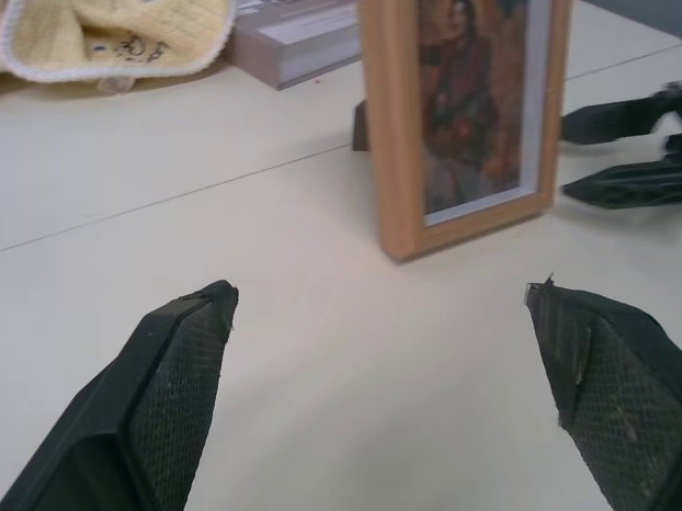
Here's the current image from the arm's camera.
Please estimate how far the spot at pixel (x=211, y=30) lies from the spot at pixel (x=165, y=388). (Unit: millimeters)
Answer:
425 millimetres
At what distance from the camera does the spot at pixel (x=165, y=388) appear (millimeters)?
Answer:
67 millimetres
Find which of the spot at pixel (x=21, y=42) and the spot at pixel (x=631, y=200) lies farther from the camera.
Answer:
the spot at pixel (x=21, y=42)
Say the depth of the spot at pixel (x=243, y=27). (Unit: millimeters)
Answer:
413 millimetres
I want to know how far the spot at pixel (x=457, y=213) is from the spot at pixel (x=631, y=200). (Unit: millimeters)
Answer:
104 millimetres
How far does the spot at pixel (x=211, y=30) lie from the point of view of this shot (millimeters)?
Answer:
408 millimetres
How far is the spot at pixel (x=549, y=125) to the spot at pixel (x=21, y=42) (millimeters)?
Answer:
415 millimetres
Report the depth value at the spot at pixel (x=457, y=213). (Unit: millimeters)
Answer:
248 millimetres
